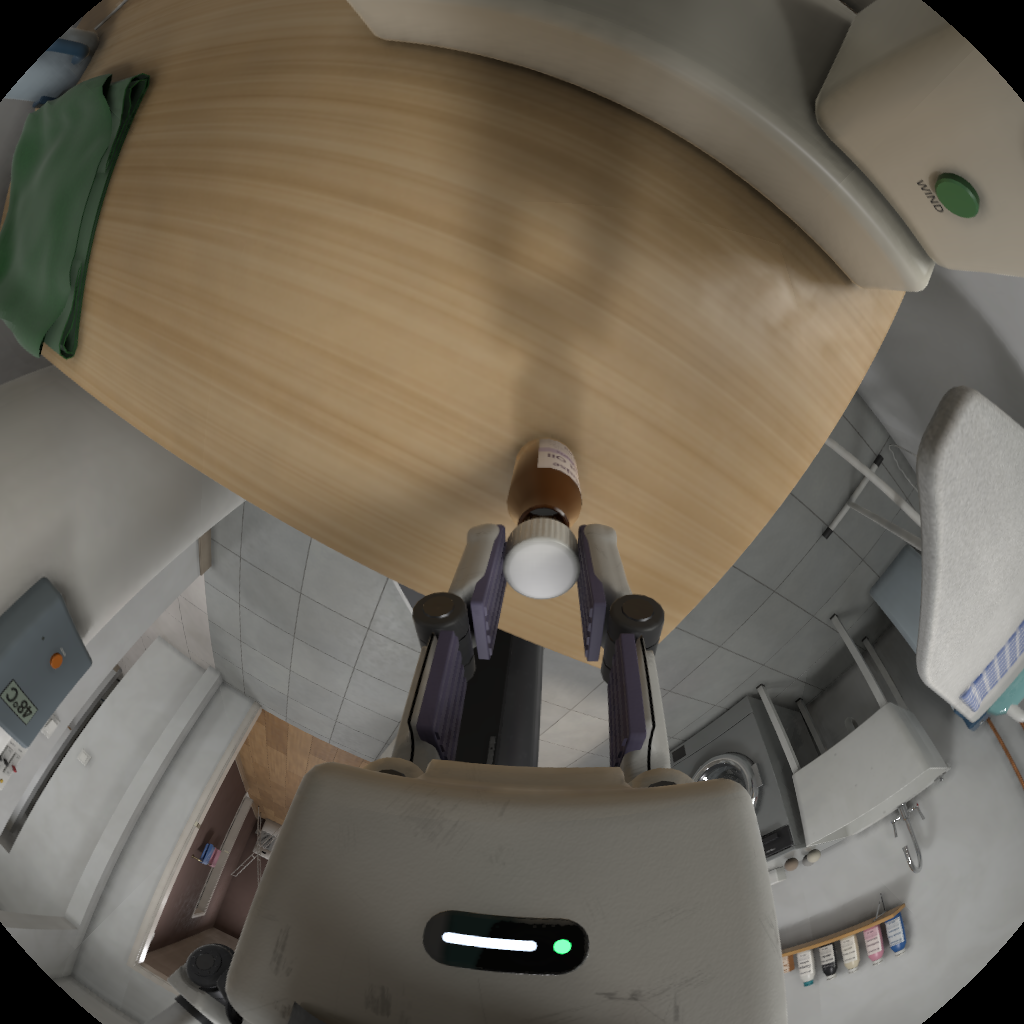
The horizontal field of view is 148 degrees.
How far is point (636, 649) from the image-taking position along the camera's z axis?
0.088 meters

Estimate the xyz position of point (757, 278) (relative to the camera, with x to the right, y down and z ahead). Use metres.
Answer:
(0.137, -0.130, 0.164)

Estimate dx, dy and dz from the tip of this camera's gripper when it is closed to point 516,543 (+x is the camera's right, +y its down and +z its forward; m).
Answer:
(-0.008, -0.011, -0.002)

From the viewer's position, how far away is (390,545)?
266 millimetres

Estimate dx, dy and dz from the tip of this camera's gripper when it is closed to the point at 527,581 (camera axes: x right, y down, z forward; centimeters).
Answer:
(-0.4, 0.3, 0.4)

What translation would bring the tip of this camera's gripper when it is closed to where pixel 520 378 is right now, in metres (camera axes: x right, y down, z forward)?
(-0.005, -0.095, 0.073)

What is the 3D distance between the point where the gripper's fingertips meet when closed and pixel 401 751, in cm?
7.7

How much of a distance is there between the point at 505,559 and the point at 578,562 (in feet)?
0.082

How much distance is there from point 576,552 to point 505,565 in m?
0.025

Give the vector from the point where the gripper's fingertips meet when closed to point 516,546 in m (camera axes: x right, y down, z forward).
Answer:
(-0.008, -0.010, -0.002)

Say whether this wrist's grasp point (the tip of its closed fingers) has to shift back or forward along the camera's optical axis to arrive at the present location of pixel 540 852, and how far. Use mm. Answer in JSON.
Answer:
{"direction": "back", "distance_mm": 97}

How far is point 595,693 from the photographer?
5.268 feet

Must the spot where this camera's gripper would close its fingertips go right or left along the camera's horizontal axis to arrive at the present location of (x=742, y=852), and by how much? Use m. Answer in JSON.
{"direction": "right", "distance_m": 0.020}

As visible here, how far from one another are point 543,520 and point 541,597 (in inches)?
1.11

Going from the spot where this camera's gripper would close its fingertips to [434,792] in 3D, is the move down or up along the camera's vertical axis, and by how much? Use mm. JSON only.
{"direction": "down", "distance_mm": 18}

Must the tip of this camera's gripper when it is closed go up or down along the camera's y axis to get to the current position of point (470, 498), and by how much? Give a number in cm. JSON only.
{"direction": "up", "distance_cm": 3.0}

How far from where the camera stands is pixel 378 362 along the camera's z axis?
0.208 meters

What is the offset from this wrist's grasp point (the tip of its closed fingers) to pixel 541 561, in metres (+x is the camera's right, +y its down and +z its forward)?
(0.000, -0.005, 0.000)

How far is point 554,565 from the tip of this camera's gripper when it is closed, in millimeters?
6

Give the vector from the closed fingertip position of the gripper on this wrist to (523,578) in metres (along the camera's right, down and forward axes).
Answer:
(-0.006, 0.002, 0.004)
